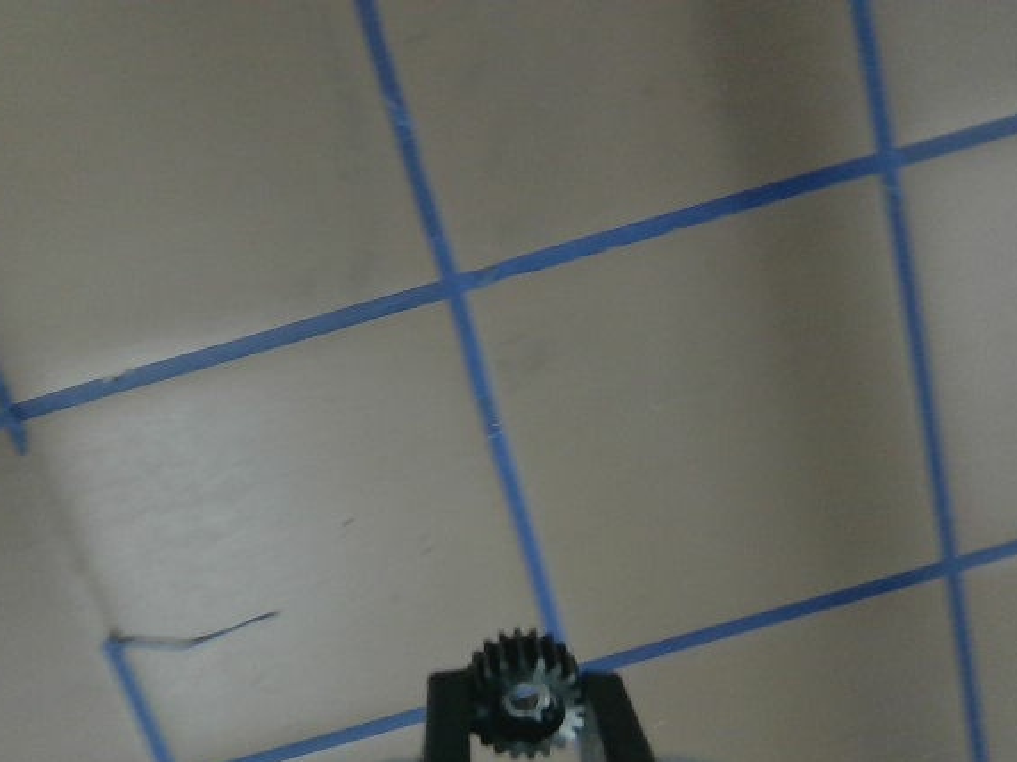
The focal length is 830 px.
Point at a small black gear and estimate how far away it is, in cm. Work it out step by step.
Position in the image: (524, 675)
Edges: (528, 632), (528, 755)
Size in pixels = 755 - 632 = 123 px
Physical size ≈ 2.2 cm
Depth = focal length · physical size / size in pixels = 830 · 2.2 / 123 = 14.8 cm
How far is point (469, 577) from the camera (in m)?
0.479
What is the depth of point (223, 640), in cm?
48.1
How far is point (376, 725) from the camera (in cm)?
50.0
